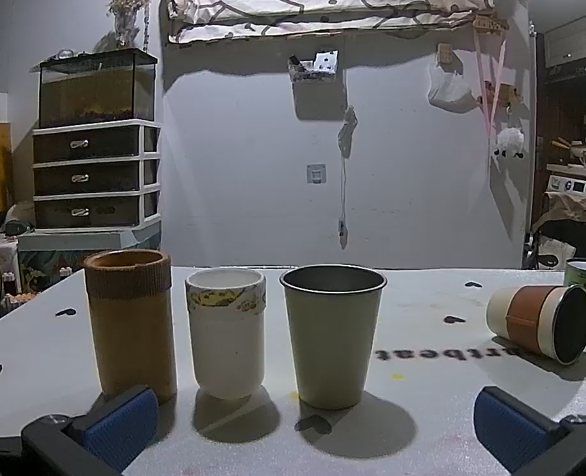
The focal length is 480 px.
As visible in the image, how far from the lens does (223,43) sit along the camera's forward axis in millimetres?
1312

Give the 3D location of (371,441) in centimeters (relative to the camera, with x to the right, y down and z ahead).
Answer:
(5.6, 14.7, 32.1)

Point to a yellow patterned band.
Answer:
[227, 297]

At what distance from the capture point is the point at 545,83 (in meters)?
3.126

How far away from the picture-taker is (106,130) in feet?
3.815

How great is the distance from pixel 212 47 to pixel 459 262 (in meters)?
0.974

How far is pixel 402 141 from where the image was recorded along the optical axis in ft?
4.393

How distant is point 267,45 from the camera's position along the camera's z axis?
1.306 meters

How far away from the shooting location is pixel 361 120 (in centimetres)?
133.6

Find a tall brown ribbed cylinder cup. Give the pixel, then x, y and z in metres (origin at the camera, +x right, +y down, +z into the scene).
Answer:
(129, 321), at (-0.126, 0.062, 0.350)

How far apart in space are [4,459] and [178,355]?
15.77 inches

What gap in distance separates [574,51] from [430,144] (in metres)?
2.279

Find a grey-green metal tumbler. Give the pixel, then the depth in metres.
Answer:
(332, 333), 0.350 metres

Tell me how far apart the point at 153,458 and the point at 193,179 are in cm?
116.4

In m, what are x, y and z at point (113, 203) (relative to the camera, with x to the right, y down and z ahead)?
(-0.468, -0.096, 1.191)

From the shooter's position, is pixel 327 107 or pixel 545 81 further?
pixel 545 81

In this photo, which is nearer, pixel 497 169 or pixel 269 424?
pixel 269 424

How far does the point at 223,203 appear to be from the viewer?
1.403 metres

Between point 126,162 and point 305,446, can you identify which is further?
point 126,162

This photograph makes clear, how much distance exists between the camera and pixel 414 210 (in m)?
1.371
